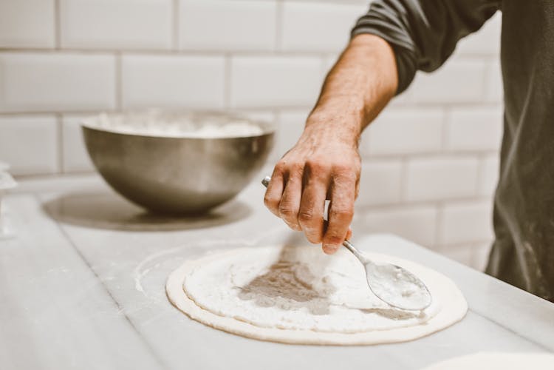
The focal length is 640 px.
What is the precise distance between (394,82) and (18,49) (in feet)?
2.15

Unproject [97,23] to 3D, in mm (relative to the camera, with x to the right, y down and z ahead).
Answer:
(-331, -297, 1171)

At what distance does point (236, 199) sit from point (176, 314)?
0.53 metres

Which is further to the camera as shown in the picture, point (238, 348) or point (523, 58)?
point (523, 58)

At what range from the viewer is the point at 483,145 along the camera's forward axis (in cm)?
173

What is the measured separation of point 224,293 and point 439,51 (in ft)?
1.95

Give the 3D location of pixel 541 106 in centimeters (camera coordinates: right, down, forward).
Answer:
(37, -11, 90)

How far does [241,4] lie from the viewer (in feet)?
4.27

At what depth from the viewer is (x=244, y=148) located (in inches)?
39.5

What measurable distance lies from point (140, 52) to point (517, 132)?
705mm

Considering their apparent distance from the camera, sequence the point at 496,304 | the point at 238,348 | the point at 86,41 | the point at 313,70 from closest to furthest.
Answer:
the point at 238,348 → the point at 496,304 → the point at 86,41 → the point at 313,70

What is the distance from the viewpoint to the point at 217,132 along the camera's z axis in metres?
1.18

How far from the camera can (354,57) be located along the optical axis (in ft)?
3.24

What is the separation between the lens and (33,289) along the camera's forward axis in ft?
2.39

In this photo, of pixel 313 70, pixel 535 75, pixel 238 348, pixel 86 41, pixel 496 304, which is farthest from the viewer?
pixel 313 70

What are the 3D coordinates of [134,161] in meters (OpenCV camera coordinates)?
(-0.21, -0.04, 0.96)

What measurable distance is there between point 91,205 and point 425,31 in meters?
0.64

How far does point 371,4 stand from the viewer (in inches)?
42.7

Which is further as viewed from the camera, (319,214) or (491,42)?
(491,42)

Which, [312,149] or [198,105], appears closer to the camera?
[312,149]

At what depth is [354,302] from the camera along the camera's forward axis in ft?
2.35

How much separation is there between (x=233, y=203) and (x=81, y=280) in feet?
1.45

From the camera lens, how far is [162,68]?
126cm
